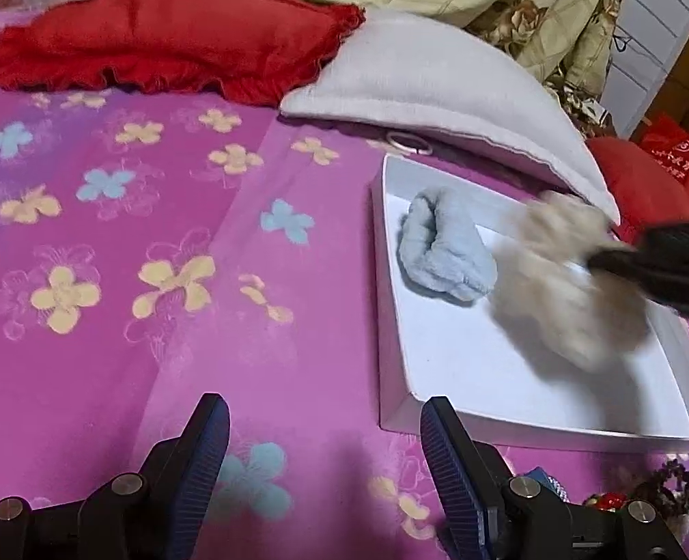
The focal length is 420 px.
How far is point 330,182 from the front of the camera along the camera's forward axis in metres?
0.31

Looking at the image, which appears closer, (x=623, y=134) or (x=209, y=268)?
(x=209, y=268)

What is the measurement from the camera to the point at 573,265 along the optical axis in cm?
22.1

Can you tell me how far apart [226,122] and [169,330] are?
0.721 ft

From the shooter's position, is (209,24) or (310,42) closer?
(209,24)

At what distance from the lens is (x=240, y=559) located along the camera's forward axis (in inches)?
4.97

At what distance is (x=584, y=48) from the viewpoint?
821 millimetres

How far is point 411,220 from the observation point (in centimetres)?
26.5

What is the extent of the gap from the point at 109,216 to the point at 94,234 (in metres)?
0.02

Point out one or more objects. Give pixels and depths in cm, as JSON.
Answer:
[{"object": "pink flowered bedspread", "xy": [56, 269], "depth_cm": 18.1}]

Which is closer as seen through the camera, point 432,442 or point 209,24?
point 432,442

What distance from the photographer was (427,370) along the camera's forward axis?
8.59 inches

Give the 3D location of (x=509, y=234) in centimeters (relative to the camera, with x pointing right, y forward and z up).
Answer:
(14.7, 35.3, 4.1)

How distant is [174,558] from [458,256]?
21.3 cm

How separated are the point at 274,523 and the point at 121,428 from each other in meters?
0.07

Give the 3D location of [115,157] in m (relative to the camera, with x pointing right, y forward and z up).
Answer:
(-0.160, 0.256, 0.089)

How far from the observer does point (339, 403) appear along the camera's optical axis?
0.618ft

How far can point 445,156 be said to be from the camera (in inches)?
16.91
